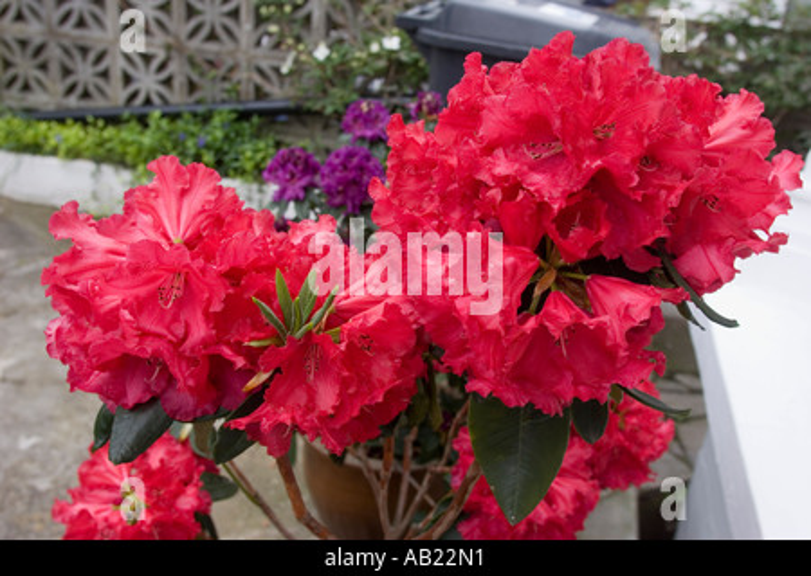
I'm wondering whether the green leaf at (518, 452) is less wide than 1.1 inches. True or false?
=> false
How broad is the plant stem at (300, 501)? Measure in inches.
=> 0.3 inches
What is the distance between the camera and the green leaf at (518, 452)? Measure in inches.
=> 23.0 inches
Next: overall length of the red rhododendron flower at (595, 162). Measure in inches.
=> 7.3 inches
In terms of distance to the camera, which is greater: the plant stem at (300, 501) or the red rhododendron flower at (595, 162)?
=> the plant stem
